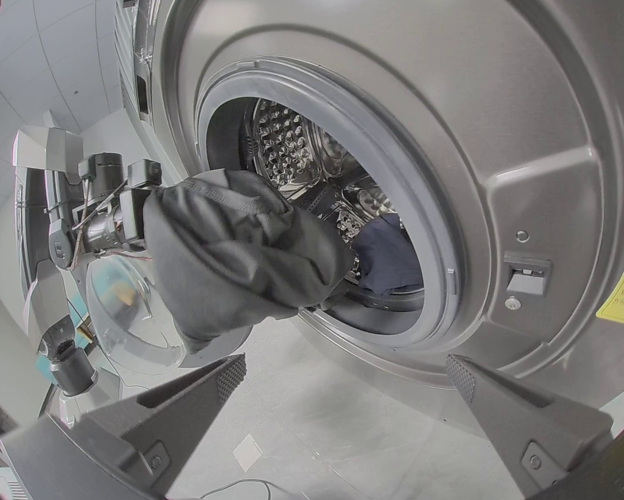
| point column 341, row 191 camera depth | 57 cm. |
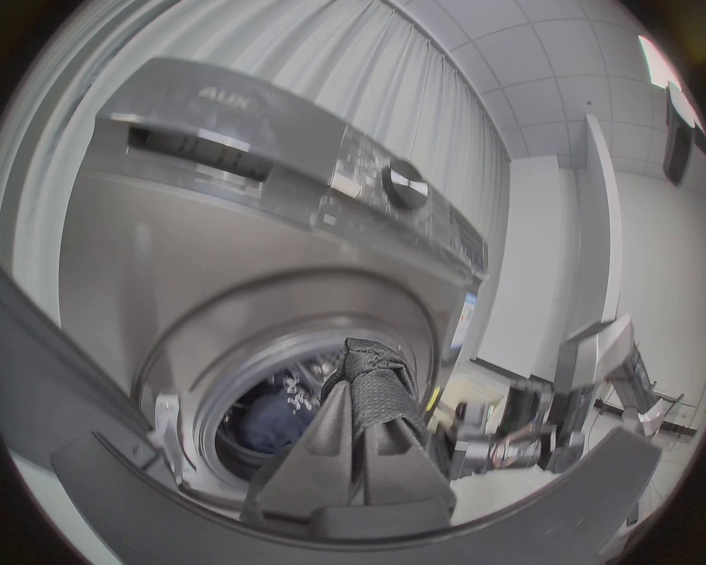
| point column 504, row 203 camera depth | 188 cm. |
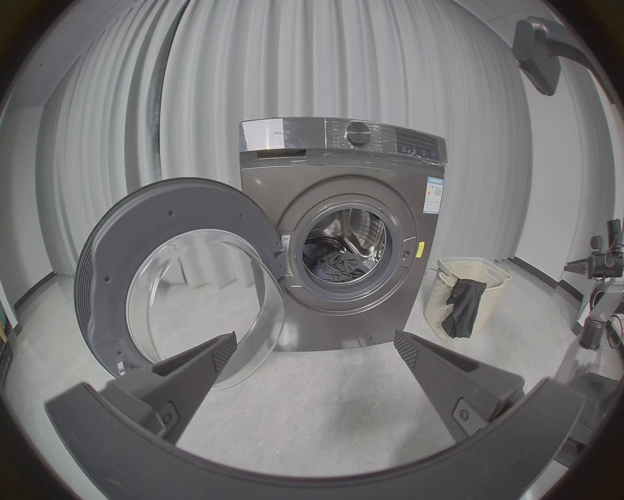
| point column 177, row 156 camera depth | 77 cm. |
